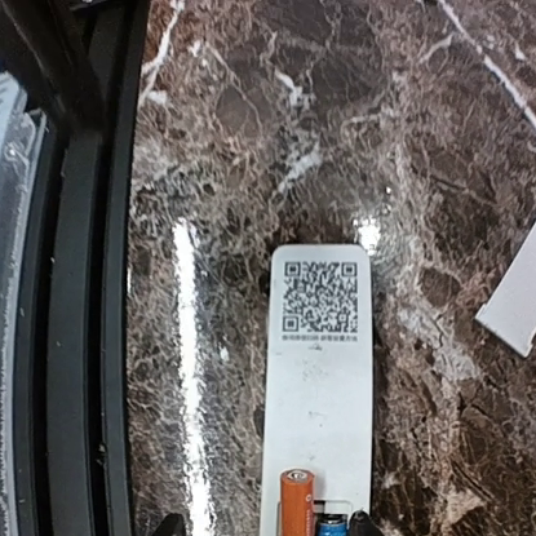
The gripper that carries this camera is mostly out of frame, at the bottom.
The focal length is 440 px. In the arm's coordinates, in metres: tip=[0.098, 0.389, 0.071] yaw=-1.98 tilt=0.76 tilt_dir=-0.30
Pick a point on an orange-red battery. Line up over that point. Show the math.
Orange-red battery: at (297, 481)
Spot straight below the gripper: (277, 511)
Error right in the image ~ 0.005 m
Error up in the image ~ 0.010 m
Image right, in the arm's axes = (cos(yaw), sin(yaw)) = (cos(-1.98), sin(-1.98)) = (-0.398, -0.917)
Image up, in the arm's axes = (-sin(yaw), cos(yaw)) = (0.917, -0.398)
Move = error right * image right + error up * image up = 0.005 * (-0.398, -0.917) + 0.010 * (0.917, -0.398) = (0.007, -0.009) m
New position = tip + move = (0.098, 0.389) + (0.007, -0.009) = (0.105, 0.380) m
Length of the move = sqrt(0.007**2 + (-0.009)**2) = 0.011 m
Lined up to begin with (within 0.02 m)? 0.011 < 0.02, so yes
